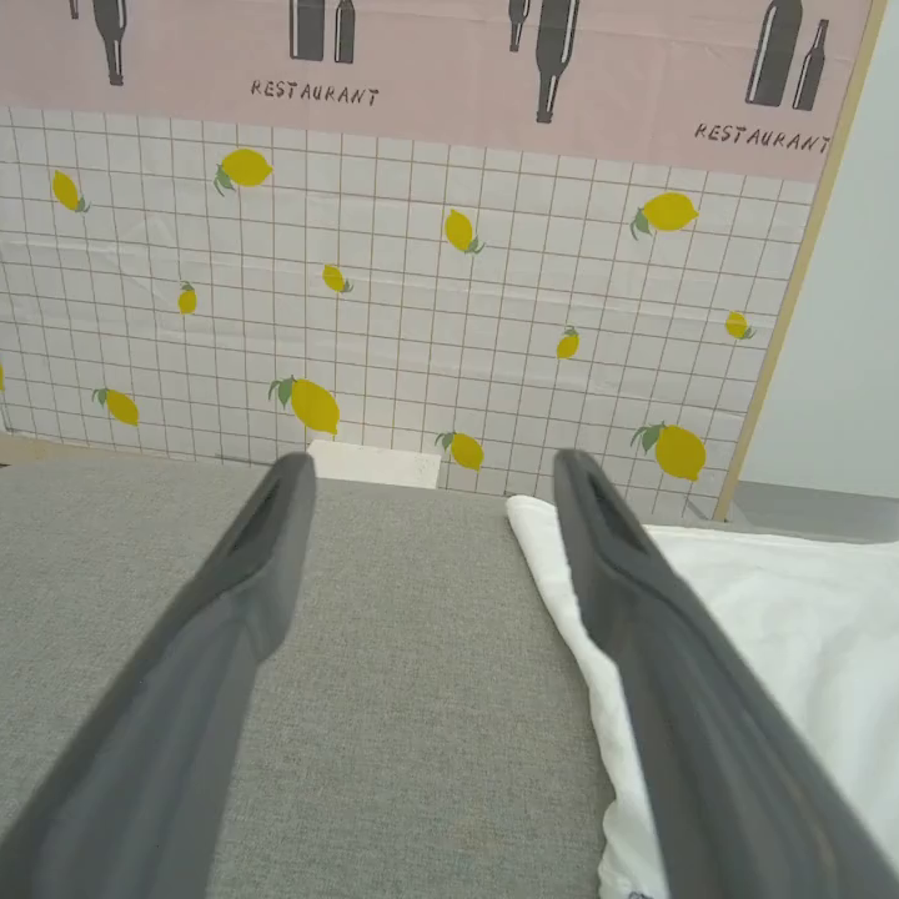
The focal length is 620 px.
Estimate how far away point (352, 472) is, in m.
0.969
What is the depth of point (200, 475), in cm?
50.4
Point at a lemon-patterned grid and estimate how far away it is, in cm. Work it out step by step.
Pixel: (428, 345)
Edges: (348, 441), (381, 138)
Apparent span = √((381 - 348)² + (441 - 138)²) = 305 px
Real span ≈ 46.8 cm
Distance from the camera = focal length × real span / apparent span = 620 × 46.8 / 305 = 95.1 cm
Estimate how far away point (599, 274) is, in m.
0.880
